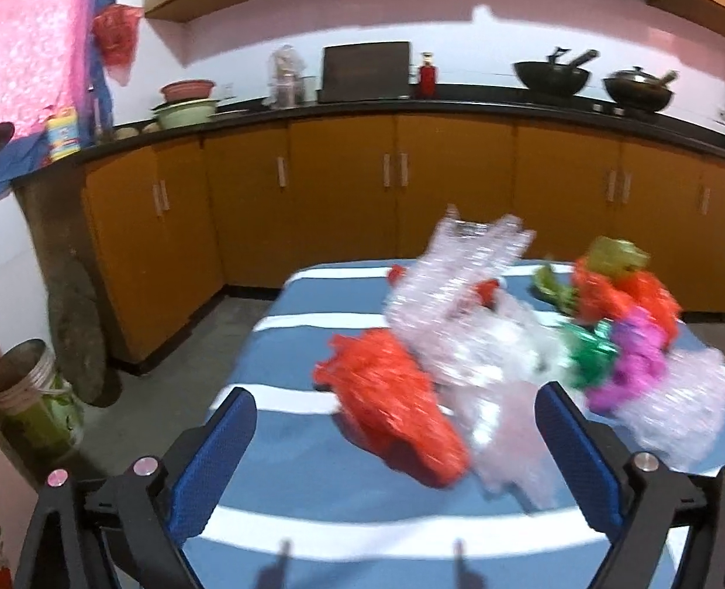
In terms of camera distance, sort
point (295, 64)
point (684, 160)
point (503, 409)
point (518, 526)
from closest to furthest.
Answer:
1. point (518, 526)
2. point (503, 409)
3. point (684, 160)
4. point (295, 64)

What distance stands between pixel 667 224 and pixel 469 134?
0.798 meters

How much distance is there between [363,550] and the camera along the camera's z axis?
179 mm

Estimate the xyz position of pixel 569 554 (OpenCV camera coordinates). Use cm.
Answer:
(12.3, 16.4, 15.2)

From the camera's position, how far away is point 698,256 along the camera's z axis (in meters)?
0.924

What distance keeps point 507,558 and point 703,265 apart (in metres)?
1.483

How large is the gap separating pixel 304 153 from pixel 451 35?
909 mm

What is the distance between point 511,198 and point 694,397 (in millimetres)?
979

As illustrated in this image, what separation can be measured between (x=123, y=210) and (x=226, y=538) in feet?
3.469

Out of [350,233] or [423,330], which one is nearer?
[423,330]

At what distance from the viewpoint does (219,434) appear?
8.5cm

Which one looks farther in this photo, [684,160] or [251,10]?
[251,10]

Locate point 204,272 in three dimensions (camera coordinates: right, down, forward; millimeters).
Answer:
(-646, -88, 1375)

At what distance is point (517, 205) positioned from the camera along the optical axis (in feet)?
3.495

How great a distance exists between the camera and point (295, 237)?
132.0 centimetres

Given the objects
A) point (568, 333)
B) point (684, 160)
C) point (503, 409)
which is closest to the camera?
point (503, 409)

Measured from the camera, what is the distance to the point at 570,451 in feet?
0.254

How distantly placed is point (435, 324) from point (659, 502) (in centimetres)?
24.6

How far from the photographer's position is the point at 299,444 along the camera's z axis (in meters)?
0.264

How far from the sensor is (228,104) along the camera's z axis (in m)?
1.680

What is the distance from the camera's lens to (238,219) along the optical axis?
1.346 m

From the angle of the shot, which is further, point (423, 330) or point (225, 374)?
point (225, 374)

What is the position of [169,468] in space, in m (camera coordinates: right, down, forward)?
(-0.046, 0.041, 0.069)
